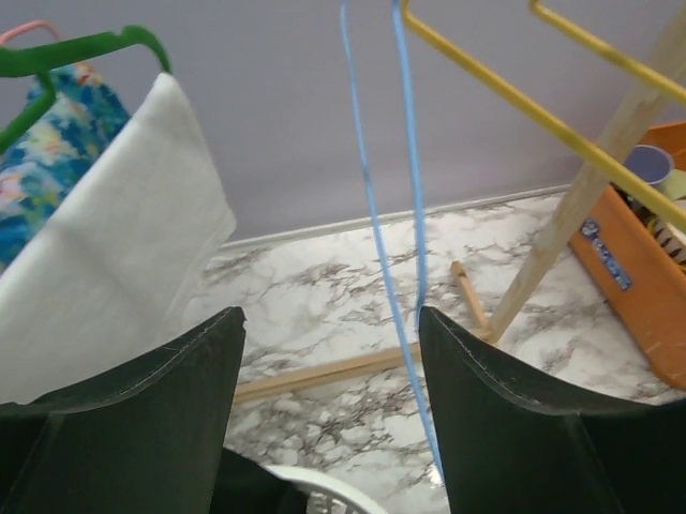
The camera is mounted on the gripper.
Input: In this image, which is closer: the white cloth at pixel (118, 268) or the spot at (211, 247)?
Output: That would be the white cloth at pixel (118, 268).
Input: Is it the case that the spot at (414, 146) is closer to the camera than the spot at (498, 499)? (Y/N)
Output: N
Input: Give the depth of the spot at (596, 62) relative to the camera. Give it in centimetres.
Output: Estimated at 60.7 cm.
Input: If you measured straight from the spot at (211, 247) to the white cloth at pixel (118, 268) with a ruler, what would you get? Give it in centimetres.
Output: About 13.7 cm, straight-line.
